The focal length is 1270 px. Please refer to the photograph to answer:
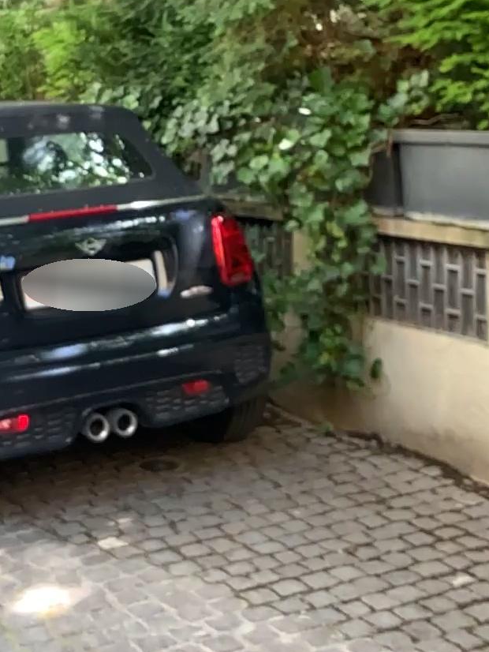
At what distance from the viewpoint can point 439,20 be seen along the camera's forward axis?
4.64 meters

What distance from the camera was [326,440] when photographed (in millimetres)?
5153

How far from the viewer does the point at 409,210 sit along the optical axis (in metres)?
4.85

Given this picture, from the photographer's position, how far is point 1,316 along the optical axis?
4.23 meters

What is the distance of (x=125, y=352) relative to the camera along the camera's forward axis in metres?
4.61

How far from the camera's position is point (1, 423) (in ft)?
14.2

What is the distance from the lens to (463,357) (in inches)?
186

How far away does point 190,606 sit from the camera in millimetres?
3672
